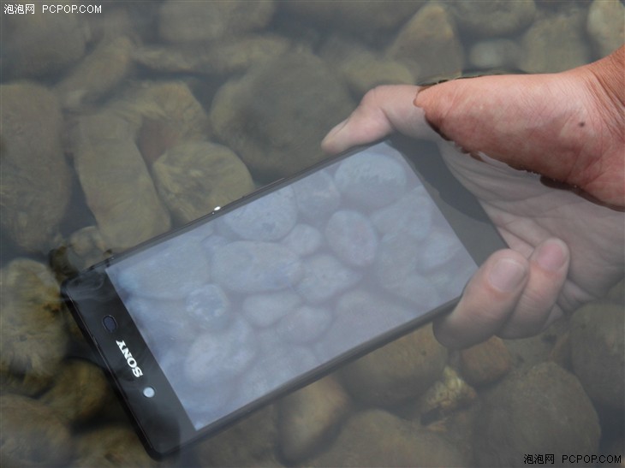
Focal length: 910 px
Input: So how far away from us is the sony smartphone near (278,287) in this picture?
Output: The depth of the sony smartphone near (278,287) is 31.4 cm.
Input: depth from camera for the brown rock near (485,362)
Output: The brown rock near (485,362) has a depth from the camera of 34.6 cm.
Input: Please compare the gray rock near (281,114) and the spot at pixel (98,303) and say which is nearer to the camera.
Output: In this photo, of the gray rock near (281,114) and the spot at pixel (98,303), the one closer to the camera is the spot at pixel (98,303).
